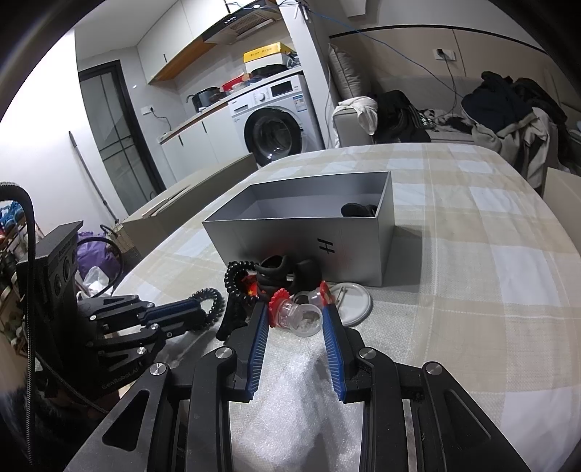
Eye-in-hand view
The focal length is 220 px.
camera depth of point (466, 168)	30.9 cm.
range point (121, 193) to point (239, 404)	246.3 cm.
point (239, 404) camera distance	12.4 cm.
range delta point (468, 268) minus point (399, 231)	-7.2 cm.
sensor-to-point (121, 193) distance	171.8 cm.
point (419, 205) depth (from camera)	25.8 cm.
